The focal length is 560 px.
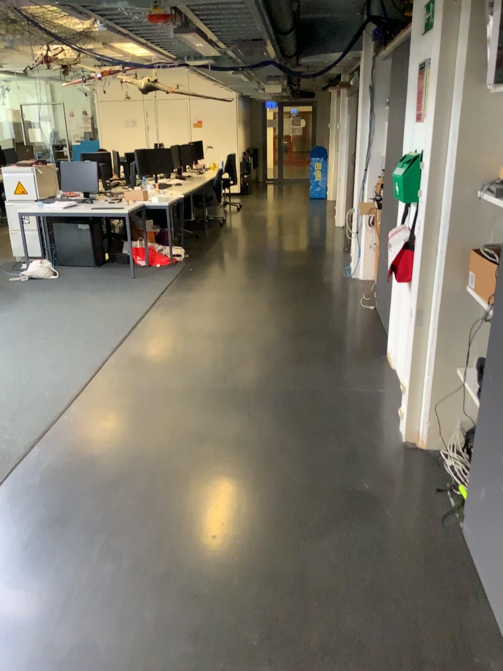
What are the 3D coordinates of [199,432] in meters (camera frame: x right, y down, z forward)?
(-0.28, 0.56, 2.99)

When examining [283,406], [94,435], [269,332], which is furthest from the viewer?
[269,332]

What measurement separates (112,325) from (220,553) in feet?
9.16

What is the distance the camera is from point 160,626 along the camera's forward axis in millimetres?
1817

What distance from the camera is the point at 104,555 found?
2.13m

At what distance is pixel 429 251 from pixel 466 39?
839 mm

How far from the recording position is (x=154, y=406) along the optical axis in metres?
3.28

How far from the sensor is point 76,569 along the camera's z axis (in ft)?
6.77

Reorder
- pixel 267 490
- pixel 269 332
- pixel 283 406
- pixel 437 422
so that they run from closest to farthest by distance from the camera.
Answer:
1. pixel 267 490
2. pixel 437 422
3. pixel 283 406
4. pixel 269 332

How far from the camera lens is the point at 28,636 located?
1785 mm

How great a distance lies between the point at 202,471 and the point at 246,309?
2.44m

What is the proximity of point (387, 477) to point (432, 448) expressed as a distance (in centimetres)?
34

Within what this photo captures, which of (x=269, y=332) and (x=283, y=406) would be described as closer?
(x=283, y=406)

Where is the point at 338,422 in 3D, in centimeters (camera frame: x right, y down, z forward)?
(48, 52, 307)

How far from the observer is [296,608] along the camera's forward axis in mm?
1883

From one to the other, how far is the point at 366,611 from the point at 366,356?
2.23 metres

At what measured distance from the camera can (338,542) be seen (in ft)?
7.15

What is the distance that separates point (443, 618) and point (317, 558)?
47cm

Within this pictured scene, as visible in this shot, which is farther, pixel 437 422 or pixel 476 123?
pixel 437 422

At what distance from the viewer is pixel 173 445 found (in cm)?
287

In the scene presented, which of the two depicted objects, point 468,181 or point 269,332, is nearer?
point 468,181

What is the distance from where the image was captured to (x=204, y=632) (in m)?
1.80

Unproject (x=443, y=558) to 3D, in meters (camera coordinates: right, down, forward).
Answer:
(0.73, 0.87, 2.10)
